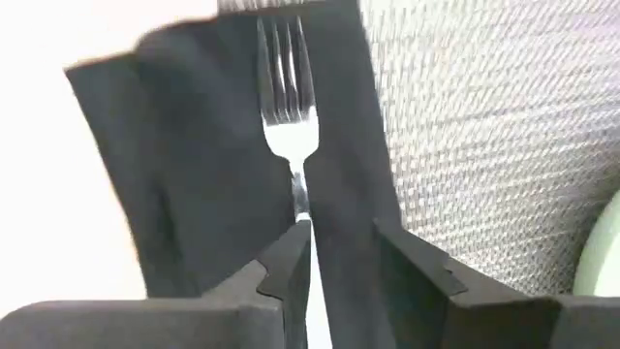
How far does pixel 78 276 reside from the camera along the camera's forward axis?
0.151 meters

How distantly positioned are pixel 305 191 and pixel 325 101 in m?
0.044

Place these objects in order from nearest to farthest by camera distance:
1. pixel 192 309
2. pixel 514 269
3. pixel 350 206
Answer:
pixel 192 309
pixel 350 206
pixel 514 269

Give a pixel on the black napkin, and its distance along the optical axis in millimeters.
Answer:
(194, 166), 145 millimeters

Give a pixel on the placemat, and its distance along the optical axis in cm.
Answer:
[484,126], 16.9 cm

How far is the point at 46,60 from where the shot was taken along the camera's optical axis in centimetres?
13.2

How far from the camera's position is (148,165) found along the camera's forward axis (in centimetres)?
14.5

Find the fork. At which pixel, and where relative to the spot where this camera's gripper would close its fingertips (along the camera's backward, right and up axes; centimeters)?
(289,107), offset (-3.5, -2.1, 5.1)

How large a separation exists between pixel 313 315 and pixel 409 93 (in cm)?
12.5

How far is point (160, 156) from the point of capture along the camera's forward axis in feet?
0.472

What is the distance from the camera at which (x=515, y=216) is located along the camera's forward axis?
7.17 inches

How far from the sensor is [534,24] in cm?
16.2

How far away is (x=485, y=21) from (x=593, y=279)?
13.9 cm

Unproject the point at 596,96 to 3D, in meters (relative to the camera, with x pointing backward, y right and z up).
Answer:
(-0.176, 0.161, 0.046)

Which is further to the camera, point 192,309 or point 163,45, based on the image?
point 163,45

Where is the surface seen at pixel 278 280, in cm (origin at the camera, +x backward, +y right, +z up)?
(-6.2, -0.7, -2.0)

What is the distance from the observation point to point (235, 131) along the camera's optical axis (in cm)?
14.3

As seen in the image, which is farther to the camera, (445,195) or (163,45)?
(445,195)

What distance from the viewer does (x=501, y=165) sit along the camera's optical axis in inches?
6.87

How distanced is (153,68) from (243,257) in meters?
0.096
